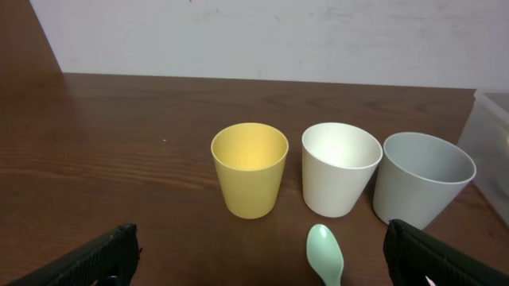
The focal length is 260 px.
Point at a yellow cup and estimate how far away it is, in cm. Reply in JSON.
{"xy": [250, 144], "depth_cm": 29.3}
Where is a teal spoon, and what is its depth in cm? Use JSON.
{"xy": [324, 253], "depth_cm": 23.9}
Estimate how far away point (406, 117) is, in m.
0.459
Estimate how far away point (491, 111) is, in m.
0.286
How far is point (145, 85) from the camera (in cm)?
56.8
